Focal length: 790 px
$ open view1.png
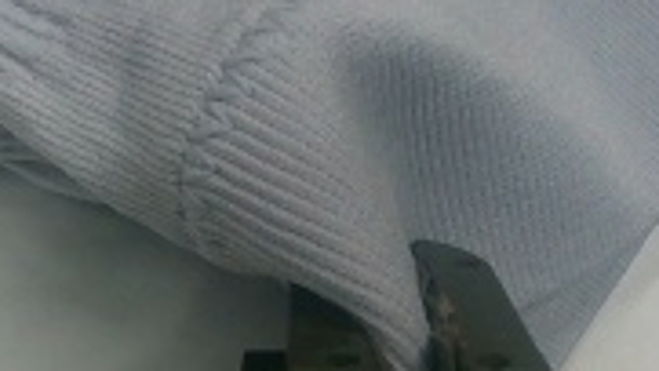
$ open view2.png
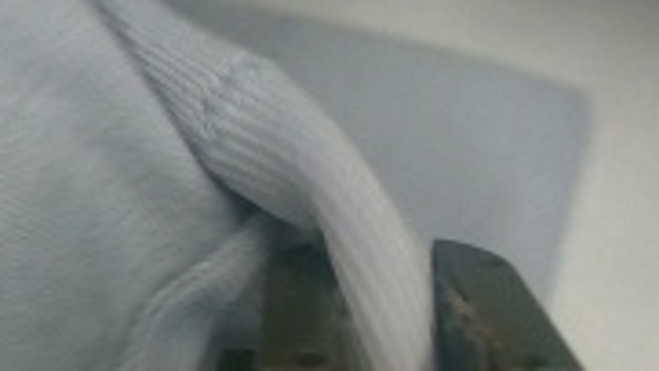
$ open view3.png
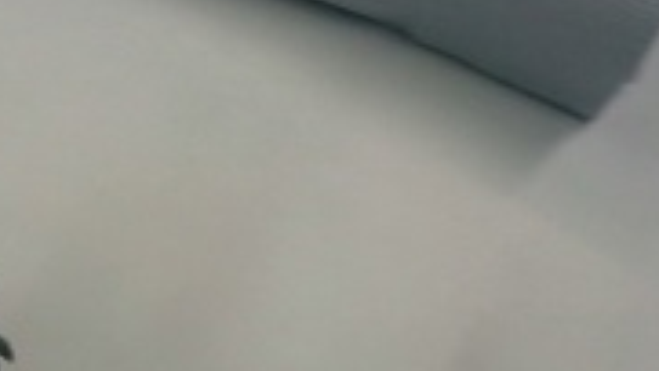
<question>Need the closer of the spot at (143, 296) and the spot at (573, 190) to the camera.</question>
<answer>The spot at (143, 296).</answer>
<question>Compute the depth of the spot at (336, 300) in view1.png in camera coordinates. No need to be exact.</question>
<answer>Approximately 0.09 m.</answer>
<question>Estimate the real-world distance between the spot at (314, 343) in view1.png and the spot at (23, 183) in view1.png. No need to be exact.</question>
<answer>Approximately 0.07 m.</answer>
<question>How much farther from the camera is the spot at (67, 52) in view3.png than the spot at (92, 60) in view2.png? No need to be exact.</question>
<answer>0.08 m.</answer>
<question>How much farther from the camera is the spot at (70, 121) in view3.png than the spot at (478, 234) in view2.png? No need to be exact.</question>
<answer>0.05 m.</answer>
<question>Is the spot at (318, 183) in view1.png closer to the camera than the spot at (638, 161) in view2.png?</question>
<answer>Yes.</answer>
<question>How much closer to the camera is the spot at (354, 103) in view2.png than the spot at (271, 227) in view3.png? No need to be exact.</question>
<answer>0.03 m.</answer>
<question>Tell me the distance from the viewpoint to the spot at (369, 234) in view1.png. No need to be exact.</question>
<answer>Approximately 0.09 m.</answer>
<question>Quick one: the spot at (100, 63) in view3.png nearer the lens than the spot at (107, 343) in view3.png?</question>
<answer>No.</answer>
